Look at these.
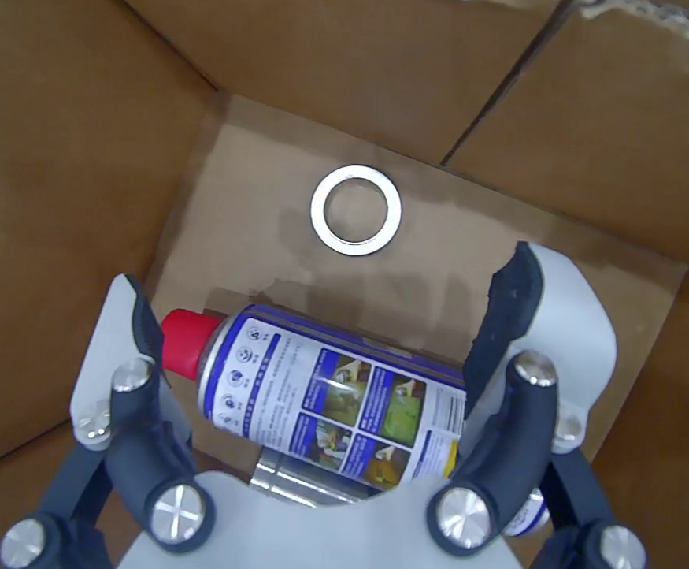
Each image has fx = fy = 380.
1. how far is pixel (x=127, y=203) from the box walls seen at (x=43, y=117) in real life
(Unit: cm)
6.6 centimetres
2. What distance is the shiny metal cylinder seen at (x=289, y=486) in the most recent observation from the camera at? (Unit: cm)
19.2 centimetres
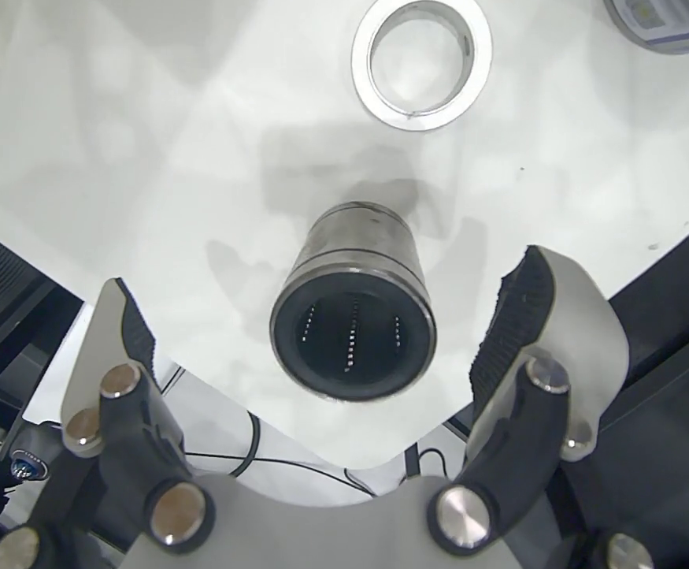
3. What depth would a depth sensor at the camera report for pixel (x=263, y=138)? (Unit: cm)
15.0 centimetres
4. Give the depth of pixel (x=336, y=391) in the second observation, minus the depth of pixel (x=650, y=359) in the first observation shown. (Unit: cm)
-8.9 centimetres
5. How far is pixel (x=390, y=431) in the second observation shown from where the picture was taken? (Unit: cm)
22.1 centimetres
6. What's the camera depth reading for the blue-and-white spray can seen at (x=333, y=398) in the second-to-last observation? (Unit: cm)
16.4 centimetres
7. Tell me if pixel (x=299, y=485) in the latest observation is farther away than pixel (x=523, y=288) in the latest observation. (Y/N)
Y
